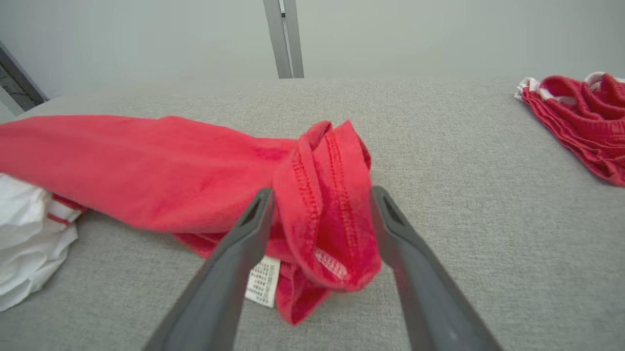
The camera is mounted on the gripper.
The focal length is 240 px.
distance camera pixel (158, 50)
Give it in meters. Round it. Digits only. 0.70
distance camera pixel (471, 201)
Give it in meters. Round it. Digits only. 0.18
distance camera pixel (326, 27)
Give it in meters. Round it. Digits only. 0.59
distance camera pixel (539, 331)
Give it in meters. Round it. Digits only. 0.12
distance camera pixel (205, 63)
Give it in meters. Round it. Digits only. 0.71
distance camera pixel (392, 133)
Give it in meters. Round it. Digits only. 0.25
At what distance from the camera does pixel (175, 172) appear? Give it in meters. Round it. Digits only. 0.17
